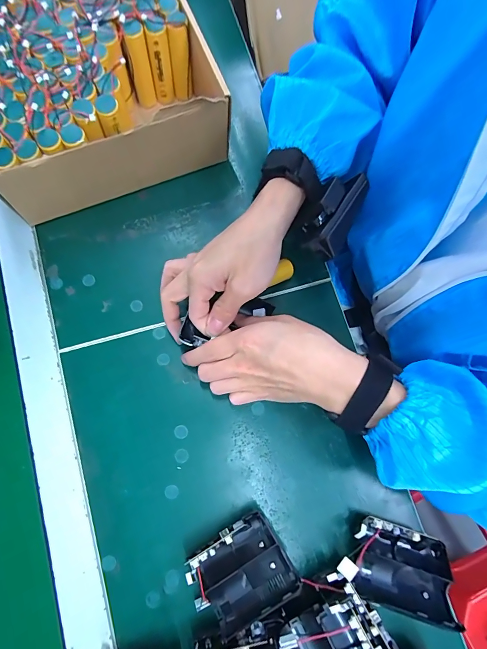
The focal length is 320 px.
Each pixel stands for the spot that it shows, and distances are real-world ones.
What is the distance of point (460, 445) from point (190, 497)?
0.23 m

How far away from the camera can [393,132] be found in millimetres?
294

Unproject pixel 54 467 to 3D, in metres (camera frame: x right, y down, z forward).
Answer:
(-0.185, 0.143, 0.283)

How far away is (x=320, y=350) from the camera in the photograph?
258 mm

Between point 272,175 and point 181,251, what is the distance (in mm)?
136

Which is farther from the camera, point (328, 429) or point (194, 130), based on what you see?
point (194, 130)

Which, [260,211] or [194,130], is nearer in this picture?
[260,211]

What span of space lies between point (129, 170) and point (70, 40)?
12.5 centimetres

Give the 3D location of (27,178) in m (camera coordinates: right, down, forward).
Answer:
(-0.203, -0.129, 0.311)

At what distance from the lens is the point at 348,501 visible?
297 millimetres

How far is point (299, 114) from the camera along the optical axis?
290 mm

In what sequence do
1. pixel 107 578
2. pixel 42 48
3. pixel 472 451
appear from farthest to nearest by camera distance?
pixel 42 48 → pixel 107 578 → pixel 472 451

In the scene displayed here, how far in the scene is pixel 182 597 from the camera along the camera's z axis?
25.3 cm

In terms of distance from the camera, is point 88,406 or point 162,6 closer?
point 88,406

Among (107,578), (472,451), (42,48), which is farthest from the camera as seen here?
(42,48)

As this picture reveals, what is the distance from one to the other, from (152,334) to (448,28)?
12.20 inches

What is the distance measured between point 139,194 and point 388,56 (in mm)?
256

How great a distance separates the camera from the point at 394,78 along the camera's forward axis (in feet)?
0.99

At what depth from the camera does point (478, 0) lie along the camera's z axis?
0.23 metres

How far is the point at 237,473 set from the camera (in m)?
0.29

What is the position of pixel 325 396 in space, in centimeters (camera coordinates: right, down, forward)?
(6.3, 6.2, 25.6)

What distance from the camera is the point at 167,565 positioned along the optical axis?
0.867 feet

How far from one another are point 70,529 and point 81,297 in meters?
0.23
